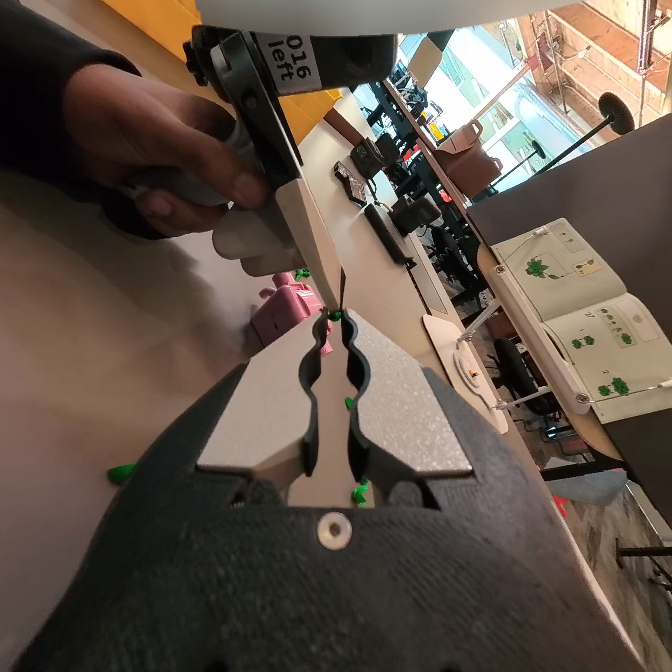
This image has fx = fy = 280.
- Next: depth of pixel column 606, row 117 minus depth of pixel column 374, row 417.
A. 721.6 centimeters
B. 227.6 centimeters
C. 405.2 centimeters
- B
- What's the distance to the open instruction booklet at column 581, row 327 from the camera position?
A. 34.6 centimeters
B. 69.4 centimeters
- A
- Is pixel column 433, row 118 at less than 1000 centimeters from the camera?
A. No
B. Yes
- B
